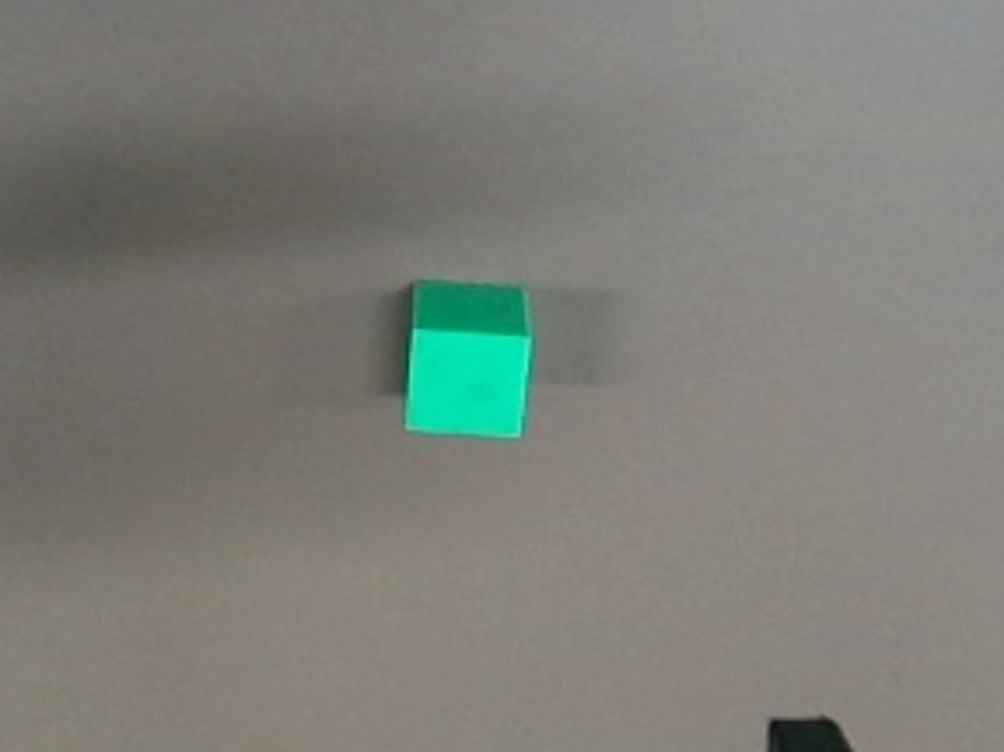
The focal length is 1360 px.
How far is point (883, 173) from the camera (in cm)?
42.0
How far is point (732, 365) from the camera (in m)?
0.448
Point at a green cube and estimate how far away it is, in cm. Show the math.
Pixel: (463, 386)
Opposite edges: (465, 436), (474, 285)
Apparent size = sqrt((474 - 465)**2 + (436 - 285)**2) = 151 px
Real size ~ 4.7 cm
Depth = focal length * real size / apparent size = 1360 * 4.7 / 151 = 42.3 cm
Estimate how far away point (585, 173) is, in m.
0.422
